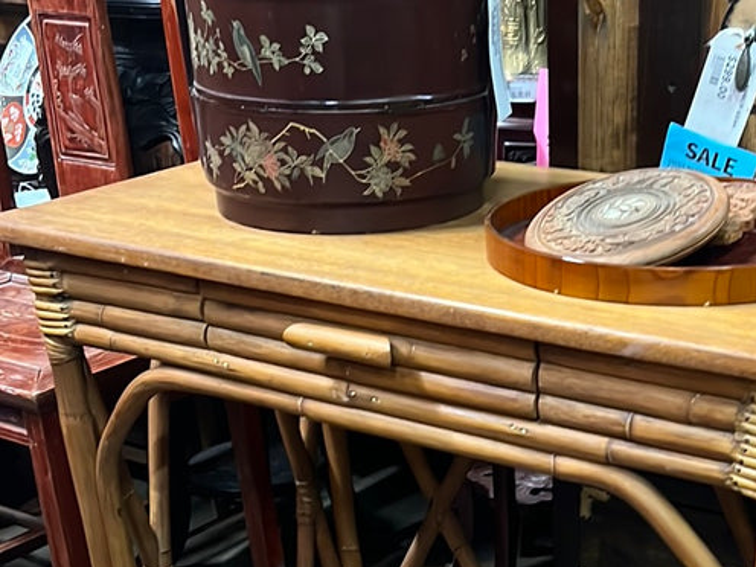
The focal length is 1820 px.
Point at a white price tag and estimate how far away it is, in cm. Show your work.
Location: (727, 86)
Edge pixels: (711, 139), (743, 31)
Span in the image = sqrt((743 - 711)**2 + (139 - 31)**2) = 113 px
Real span ~ 12.4 cm
Depth = focal length * real span / span in the image = 1820 * 12.4 / 113 = 199.7 cm
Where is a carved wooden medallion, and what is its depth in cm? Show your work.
Location: (631, 218)
Edge pixels: (526, 233), (727, 203)
Span in the image = sqrt((727 - 526)**2 + (233 - 203)**2) = 203 px
Real span ~ 20.3 cm
Depth = focal length * real span / span in the image = 1820 * 20.3 / 203 = 182.0 cm
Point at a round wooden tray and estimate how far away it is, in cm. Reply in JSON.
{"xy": [707, 272], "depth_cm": 171.4}
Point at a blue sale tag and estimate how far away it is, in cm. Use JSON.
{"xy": [706, 154], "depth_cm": 202.3}
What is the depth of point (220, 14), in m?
1.858
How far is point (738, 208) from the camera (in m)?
1.828
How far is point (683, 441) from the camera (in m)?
1.682
